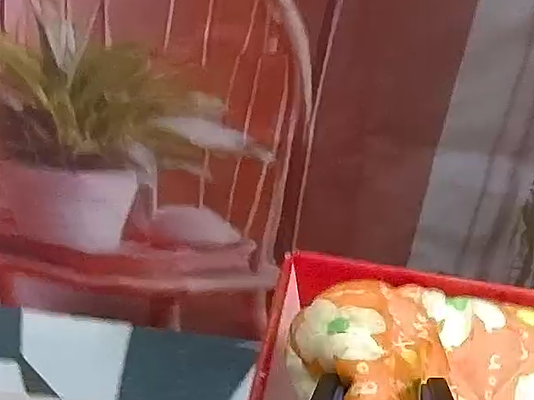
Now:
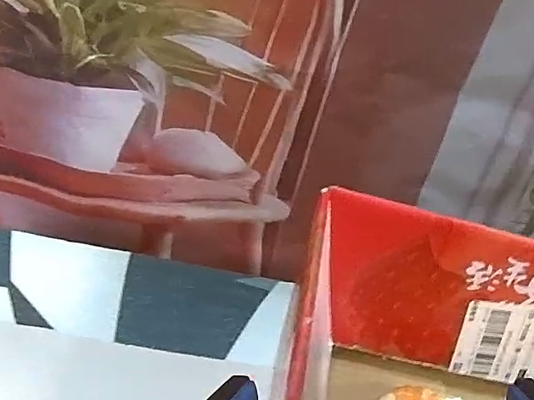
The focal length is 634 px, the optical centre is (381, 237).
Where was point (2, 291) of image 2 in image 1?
[13, 364]
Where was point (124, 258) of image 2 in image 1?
[126, 329]
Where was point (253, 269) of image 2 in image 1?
[259, 335]
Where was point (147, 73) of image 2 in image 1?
[138, 156]
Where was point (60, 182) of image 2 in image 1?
[70, 263]
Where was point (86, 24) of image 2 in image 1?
[77, 116]
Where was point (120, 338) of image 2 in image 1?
out of view
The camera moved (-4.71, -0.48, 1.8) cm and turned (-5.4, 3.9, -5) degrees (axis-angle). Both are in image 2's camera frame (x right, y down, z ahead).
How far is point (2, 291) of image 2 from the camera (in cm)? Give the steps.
Same point in image 1: (13, 364)
Lens distortion: too large to triangulate
Depth ≈ 36.4 cm
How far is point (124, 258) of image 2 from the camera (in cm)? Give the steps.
Same point in image 1: (126, 329)
Lens distortion: too large to triangulate
Depth ≈ 43.1 cm
